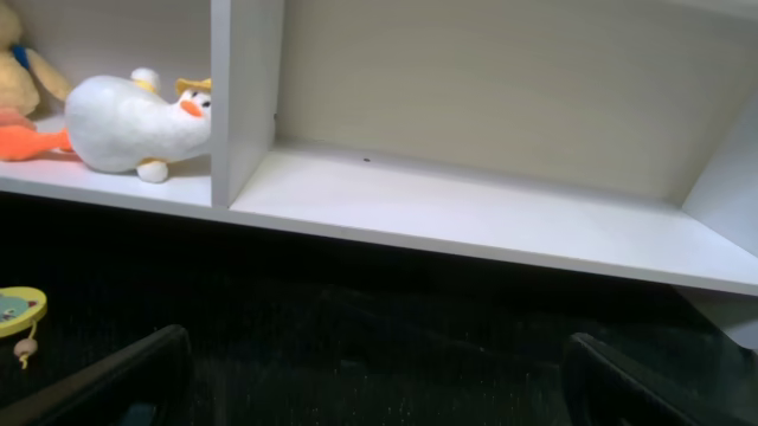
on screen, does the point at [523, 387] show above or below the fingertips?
below
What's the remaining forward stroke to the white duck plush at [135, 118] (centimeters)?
about 22.7 cm
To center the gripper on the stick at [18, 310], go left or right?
left
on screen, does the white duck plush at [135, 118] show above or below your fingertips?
above
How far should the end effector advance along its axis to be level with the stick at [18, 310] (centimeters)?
about 13.3 cm
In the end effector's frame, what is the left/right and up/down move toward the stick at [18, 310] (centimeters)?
25.9 cm left, 11.6 cm down
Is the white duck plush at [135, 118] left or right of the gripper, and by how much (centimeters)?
19.5 cm left
